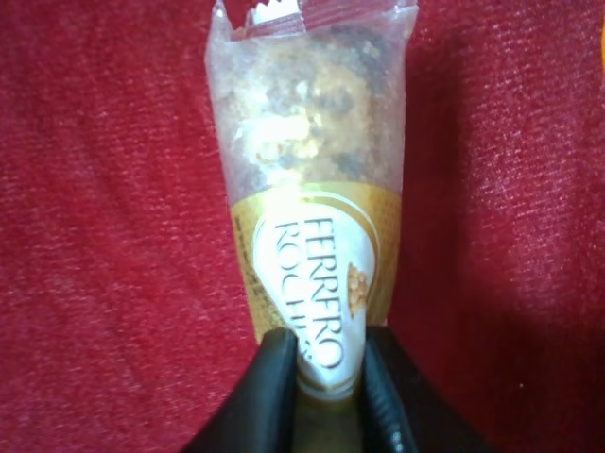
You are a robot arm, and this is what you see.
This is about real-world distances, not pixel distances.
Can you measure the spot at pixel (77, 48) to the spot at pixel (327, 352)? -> 14.0 cm.
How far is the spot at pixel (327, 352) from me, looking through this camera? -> 9.5 cm.
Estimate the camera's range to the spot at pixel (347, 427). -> 8.9 cm.
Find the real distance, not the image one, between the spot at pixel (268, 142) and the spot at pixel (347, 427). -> 5.0 cm.
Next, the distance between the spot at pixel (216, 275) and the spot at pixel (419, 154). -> 7.4 cm.
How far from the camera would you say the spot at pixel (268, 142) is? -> 10.3 cm.
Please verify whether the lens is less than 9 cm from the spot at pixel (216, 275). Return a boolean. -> False
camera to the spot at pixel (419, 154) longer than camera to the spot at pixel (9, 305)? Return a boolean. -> False
